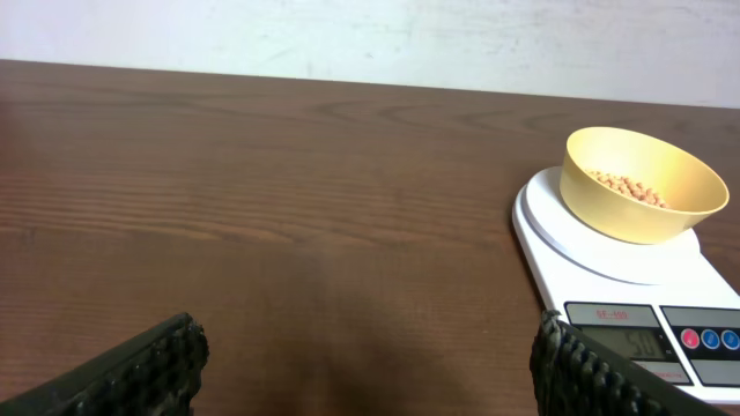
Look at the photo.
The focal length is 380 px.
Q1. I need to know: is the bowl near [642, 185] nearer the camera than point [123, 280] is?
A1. No

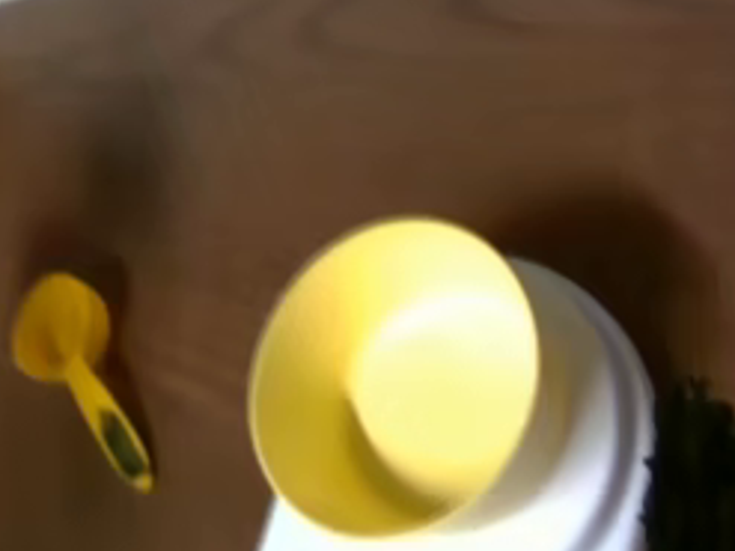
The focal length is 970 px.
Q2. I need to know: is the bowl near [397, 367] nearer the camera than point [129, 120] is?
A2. Yes

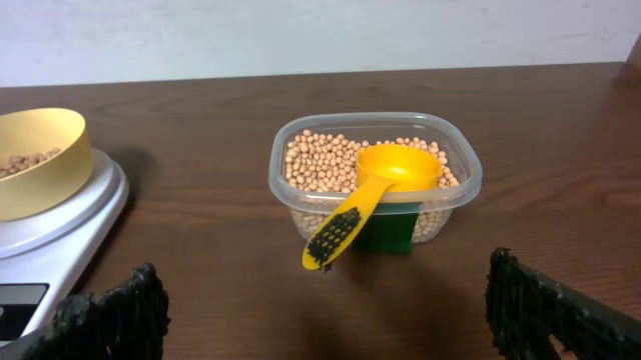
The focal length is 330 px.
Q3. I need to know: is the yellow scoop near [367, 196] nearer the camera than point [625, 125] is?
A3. Yes

